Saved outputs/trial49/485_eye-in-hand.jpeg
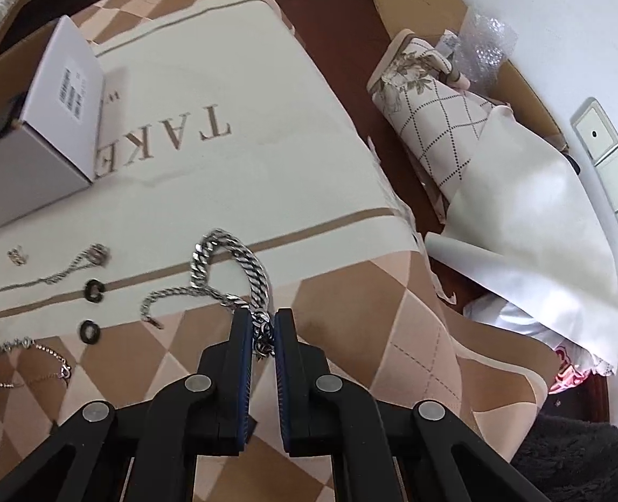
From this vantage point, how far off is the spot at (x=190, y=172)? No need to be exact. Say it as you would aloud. One hundred seventy-eight millimetres
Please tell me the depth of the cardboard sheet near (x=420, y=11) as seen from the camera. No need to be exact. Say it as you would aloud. Five hundred nineteen millimetres
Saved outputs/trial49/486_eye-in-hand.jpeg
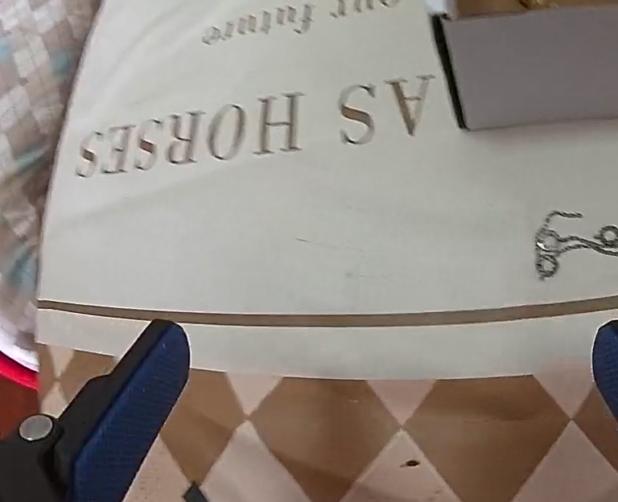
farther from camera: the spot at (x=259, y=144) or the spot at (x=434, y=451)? The spot at (x=259, y=144)
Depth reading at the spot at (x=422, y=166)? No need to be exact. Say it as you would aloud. One hundred eighty-eight millimetres
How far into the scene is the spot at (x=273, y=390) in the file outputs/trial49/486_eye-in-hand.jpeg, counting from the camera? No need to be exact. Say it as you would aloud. One hundred ninety-one millimetres
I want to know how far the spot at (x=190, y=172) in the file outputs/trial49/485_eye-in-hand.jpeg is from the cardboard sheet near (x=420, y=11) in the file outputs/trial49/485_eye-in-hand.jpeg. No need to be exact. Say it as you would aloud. Six hundred thirty-five millimetres
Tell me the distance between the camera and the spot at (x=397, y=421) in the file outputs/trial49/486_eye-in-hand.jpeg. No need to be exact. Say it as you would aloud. One hundred seventy millimetres
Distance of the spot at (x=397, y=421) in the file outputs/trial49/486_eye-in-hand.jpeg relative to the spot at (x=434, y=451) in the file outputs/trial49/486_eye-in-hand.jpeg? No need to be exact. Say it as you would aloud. Seventeen millimetres
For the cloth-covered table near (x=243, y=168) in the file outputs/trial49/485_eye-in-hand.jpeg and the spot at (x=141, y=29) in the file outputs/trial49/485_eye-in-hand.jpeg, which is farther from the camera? The spot at (x=141, y=29) in the file outputs/trial49/485_eye-in-hand.jpeg
